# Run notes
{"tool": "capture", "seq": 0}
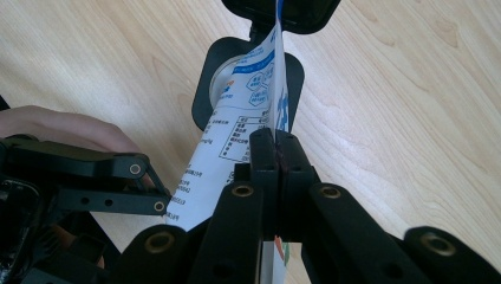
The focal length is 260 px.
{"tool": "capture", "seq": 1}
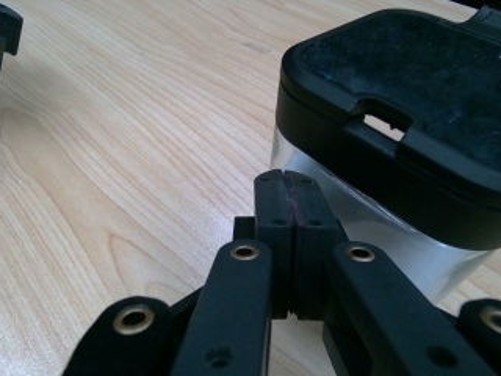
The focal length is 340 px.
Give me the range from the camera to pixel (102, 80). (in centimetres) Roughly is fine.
24cm from the camera.
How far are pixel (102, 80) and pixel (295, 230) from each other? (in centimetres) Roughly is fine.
Best guess: 22cm.
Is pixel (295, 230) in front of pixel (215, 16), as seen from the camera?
Yes
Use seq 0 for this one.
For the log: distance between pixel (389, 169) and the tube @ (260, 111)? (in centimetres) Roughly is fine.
Close to 22cm.
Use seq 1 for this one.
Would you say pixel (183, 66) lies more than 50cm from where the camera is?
No
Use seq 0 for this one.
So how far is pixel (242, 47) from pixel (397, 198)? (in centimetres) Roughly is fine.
Roughly 23cm in a straight line.
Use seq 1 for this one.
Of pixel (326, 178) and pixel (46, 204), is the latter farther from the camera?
Yes
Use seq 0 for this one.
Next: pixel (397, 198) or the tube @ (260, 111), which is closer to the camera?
The tube @ (260, 111) is nearer the lens.
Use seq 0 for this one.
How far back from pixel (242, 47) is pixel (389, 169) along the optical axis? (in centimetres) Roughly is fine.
Something like 9cm.
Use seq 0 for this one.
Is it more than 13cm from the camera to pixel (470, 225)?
Yes
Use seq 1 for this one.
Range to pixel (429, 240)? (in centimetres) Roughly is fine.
10cm.
